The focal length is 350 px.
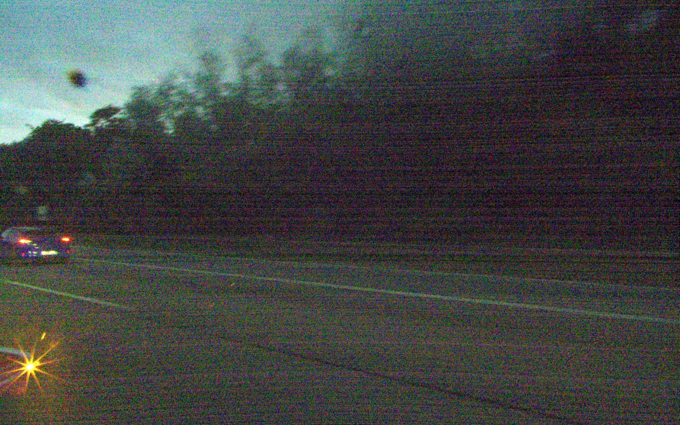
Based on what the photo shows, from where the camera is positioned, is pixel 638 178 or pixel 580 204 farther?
pixel 580 204

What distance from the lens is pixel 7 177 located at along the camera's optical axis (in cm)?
5670

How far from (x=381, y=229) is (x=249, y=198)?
12.0 m

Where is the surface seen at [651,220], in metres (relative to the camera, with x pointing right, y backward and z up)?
(14.92, -16.66, -0.04)

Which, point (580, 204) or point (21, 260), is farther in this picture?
point (580, 204)

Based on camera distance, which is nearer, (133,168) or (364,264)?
(364,264)

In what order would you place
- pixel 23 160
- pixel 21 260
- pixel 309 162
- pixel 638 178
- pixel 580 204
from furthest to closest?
1. pixel 23 160
2. pixel 309 162
3. pixel 580 204
4. pixel 638 178
5. pixel 21 260

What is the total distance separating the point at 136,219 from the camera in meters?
37.1

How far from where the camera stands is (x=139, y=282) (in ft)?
30.0

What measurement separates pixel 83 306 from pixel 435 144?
22182mm

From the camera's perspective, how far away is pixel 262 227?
1243 inches

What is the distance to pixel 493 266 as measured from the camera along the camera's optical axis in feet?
36.1

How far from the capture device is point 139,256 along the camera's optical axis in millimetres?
16073

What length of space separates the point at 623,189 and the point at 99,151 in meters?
52.2

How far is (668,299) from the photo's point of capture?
7.22 metres

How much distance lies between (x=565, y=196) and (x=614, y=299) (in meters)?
17.8

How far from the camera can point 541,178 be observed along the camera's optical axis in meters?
19.2

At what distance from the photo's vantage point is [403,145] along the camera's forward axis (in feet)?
79.4

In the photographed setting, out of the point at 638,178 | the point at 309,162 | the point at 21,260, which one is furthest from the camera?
the point at 309,162

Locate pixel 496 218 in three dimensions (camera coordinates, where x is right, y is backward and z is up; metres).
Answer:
(9.41, -21.04, 0.02)

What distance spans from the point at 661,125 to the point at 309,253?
20122 mm

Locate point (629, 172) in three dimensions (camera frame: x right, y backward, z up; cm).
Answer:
(1399, -1681, 218)

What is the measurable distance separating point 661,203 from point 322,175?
70.5 feet
